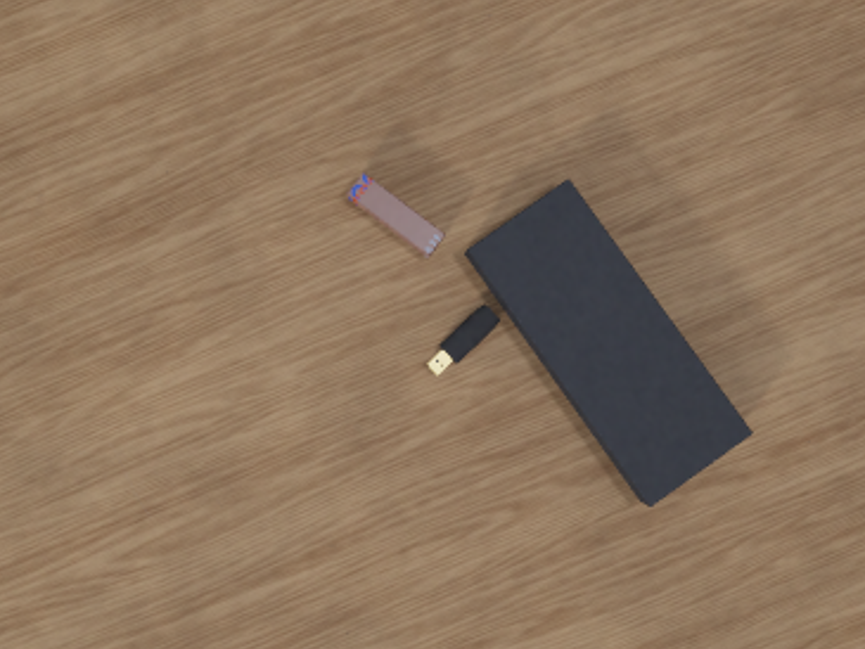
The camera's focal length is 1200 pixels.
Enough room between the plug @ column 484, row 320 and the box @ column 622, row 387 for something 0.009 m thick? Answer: no
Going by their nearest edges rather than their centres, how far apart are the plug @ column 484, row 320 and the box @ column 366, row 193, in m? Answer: 0.038
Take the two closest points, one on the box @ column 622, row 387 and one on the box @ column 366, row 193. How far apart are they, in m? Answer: 0.014
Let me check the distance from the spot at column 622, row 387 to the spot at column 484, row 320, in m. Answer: 0.081
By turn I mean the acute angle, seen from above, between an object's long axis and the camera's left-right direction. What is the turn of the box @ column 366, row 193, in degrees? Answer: 37
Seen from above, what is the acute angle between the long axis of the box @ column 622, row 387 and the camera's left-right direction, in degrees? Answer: 55
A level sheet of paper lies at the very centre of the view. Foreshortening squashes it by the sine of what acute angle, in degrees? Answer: 87
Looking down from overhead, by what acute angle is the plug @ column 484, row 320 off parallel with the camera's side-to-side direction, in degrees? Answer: 44
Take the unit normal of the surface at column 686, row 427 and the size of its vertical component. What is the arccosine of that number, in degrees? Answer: 0
